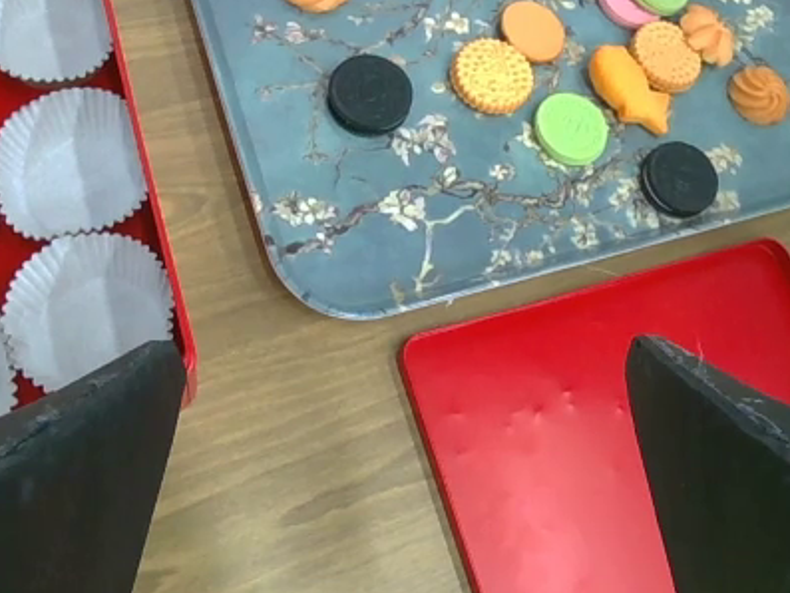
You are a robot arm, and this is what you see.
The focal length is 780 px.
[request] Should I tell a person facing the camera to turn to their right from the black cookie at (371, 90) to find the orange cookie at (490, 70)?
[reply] No
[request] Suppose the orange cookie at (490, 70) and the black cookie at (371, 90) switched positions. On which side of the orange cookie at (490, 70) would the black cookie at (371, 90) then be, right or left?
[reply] Right
